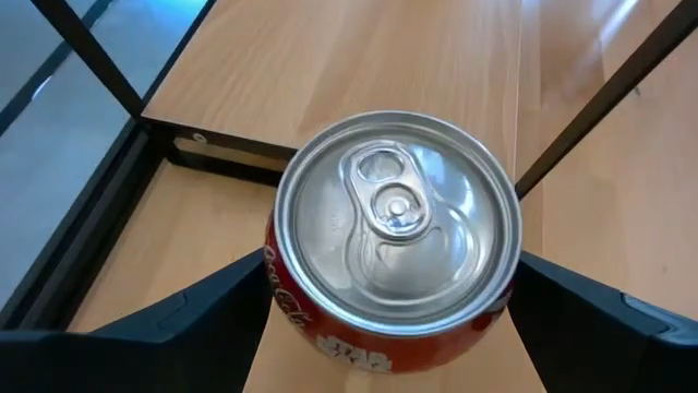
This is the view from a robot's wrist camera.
Q: Please work out how wide the red can is.
1. 1.2 inches 2. 0.4 inches 3. 0.7 inches 4. 2.1 inches
A: 4
Q: How far from the camera would you say the red can is?
1. 1.5 inches 2. 3.0 inches 3. 6.1 inches
A: 2
